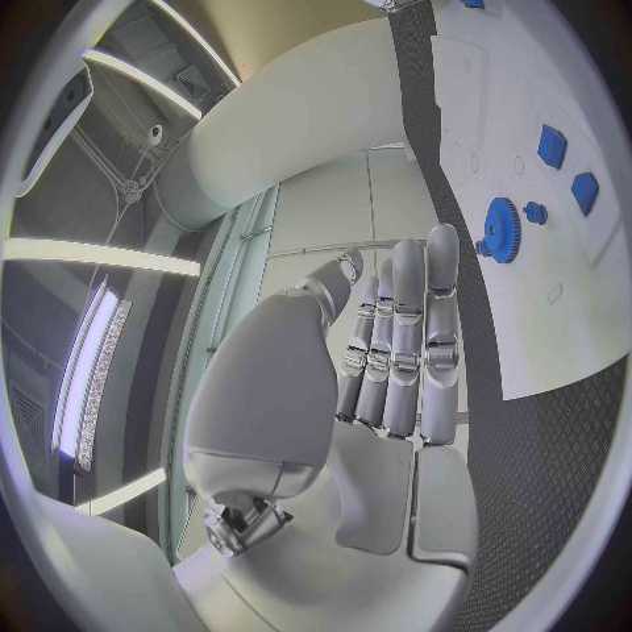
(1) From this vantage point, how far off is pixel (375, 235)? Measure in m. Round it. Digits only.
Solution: 1.1
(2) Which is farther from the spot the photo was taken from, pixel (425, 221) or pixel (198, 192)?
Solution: pixel (198, 192)
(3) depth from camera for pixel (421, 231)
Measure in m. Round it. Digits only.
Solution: 1.0
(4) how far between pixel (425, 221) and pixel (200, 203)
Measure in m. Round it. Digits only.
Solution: 1.9
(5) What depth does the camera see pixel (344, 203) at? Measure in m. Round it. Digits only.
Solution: 1.3
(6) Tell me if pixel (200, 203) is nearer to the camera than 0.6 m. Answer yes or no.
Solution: no
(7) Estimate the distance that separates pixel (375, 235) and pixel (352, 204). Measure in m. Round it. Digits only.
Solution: 0.3
